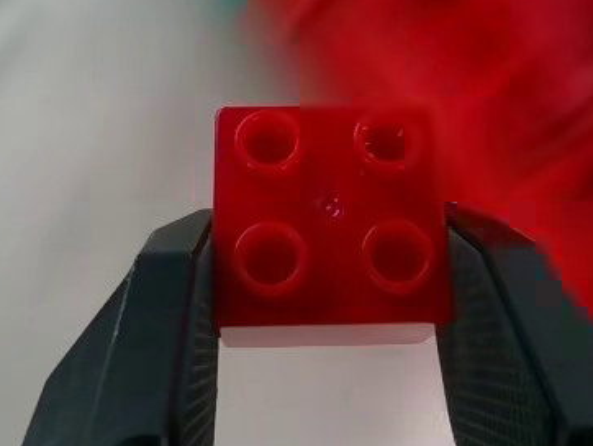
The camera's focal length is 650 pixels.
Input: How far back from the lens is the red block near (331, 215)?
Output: That's 0.087 meters.
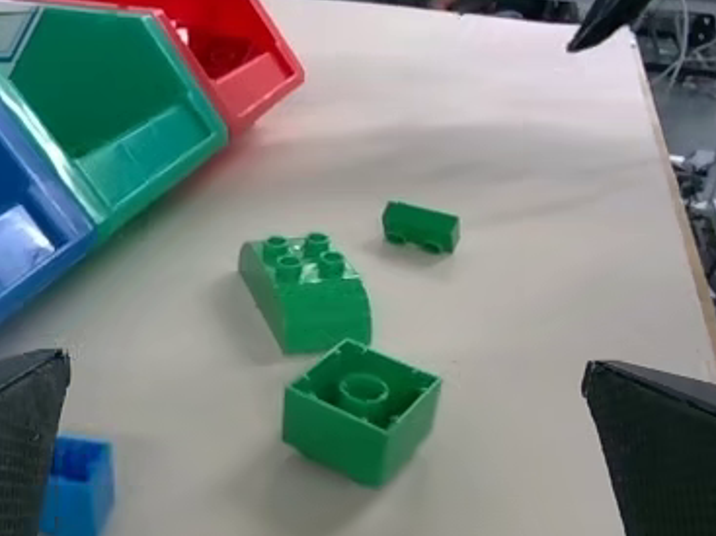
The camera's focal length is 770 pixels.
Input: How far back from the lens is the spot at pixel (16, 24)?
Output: That's 0.366 meters.
